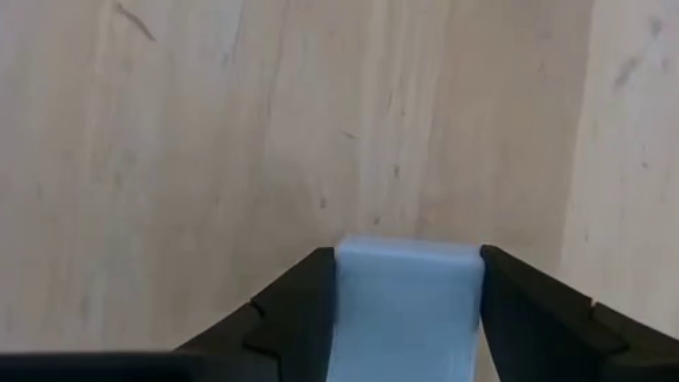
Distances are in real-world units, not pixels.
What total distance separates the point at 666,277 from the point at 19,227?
182 mm

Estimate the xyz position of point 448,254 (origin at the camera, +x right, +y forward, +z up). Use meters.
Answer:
(0.025, 0.097, -0.014)

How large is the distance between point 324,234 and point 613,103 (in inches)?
3.81

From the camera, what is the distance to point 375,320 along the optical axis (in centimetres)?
9.8

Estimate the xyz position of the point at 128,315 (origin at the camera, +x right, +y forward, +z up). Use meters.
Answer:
(-0.052, 0.111, -0.031)

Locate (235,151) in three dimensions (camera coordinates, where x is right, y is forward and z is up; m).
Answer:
(-0.027, 0.115, 0.010)

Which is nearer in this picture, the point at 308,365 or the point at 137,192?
the point at 308,365

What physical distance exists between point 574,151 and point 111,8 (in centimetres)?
13.2

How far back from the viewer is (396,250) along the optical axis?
0.097m

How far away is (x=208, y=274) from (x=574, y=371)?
85 mm

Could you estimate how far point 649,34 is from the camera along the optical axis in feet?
0.430

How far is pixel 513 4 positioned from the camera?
4.92 inches

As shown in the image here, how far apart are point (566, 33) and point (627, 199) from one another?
54mm

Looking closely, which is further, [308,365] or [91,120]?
[91,120]

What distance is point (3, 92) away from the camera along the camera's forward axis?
0.108 m

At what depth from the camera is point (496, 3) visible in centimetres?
12.4

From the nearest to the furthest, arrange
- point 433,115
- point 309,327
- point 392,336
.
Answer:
point 309,327, point 392,336, point 433,115

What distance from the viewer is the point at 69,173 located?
11.0 cm

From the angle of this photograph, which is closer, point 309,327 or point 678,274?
point 309,327

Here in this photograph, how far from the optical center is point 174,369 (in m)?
0.036

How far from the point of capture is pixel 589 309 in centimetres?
7.0

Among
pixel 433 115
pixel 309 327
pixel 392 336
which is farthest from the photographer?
pixel 433 115

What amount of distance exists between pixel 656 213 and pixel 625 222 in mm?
12
